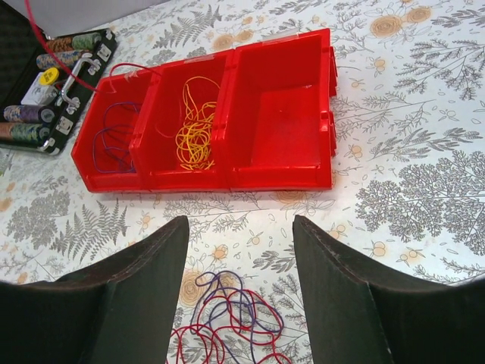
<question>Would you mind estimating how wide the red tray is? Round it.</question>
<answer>About 7 inches</answer>
